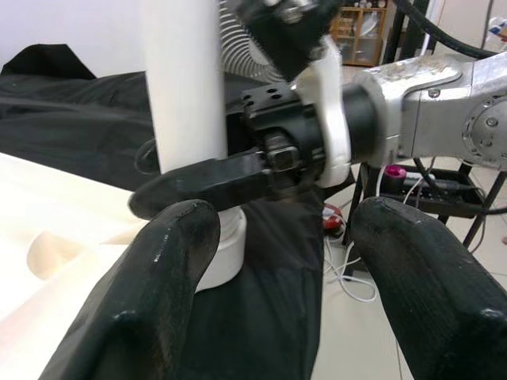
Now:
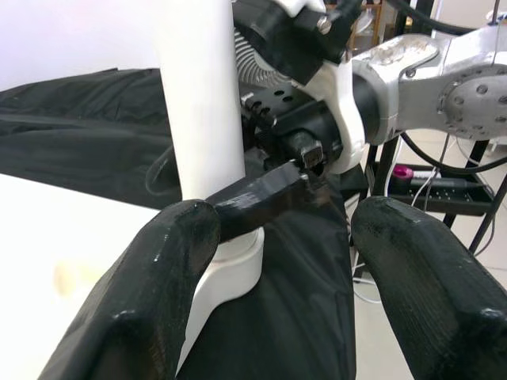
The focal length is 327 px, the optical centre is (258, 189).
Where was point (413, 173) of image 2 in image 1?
[406, 174]
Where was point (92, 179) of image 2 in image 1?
[81, 162]
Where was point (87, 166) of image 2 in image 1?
[78, 150]
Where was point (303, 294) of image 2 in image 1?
[279, 283]
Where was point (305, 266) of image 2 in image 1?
[283, 256]
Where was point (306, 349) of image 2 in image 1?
[277, 334]
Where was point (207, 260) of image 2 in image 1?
on the gripper
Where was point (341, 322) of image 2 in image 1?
[313, 310]
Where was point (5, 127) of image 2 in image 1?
out of view
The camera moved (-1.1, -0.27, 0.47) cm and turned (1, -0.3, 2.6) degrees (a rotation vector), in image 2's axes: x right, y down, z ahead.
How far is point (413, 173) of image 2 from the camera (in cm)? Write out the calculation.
In image 1: (406, 174)
Lens distortion: small
Without the rotation = (406, 174) rotated by (-1, 0.3, -2.6) degrees = (407, 173)
Parallax in x = 407 - 413 = -6 px, too small to triangulate
Depth: about 85.0 cm
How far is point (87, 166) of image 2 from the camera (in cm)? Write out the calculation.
In image 1: (78, 150)
Lens distortion: small
Without the rotation = (78, 150) rotated by (-1, 0.3, -2.6) degrees = (79, 164)
Parallax in x = 79 - 87 = -8 px, too small to triangulate
Depth: about 33.1 cm
